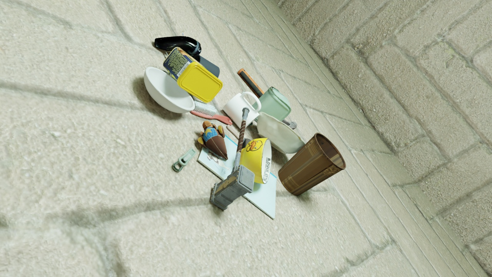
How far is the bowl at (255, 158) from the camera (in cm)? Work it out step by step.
Edge pixels: (258, 138), (258, 183)
Physical span across the line of sight ≈ 11.8 cm
Span in pixels = 183 - 138 = 45 px
Focal length ≈ 350 px
Distance = focal length * physical span / span in pixels = 350 * 11.8 / 45 = 91.8 cm
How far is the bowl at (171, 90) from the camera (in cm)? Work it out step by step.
Edge pixels: (145, 69), (189, 112)
Physical span across the line of sight ≈ 15.2 cm
Span in pixels = sqrt((189 - 145)^2 + (112 - 69)^2) = 62 px
Distance = focal length * physical span / span in pixels = 350 * 15.2 / 62 = 85.8 cm
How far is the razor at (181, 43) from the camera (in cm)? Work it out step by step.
Edge pixels: (154, 39), (201, 50)
Physical span across the line of sight ≈ 14.6 cm
Span in pixels = sqrt((201 - 154)^2 + (50 - 39)^2) = 48 px
Distance = focal length * physical span / span in pixels = 350 * 14.6 / 48 = 106.5 cm
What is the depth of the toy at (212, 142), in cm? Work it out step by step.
Edge pixels: (204, 121), (227, 159)
Physical span across the line of sight ≈ 11.2 cm
Span in pixels = sqrt((227 - 204)^2 + (159 - 121)^2) = 44 px
Distance = focal length * physical span / span in pixels = 350 * 11.2 / 44 = 89.1 cm
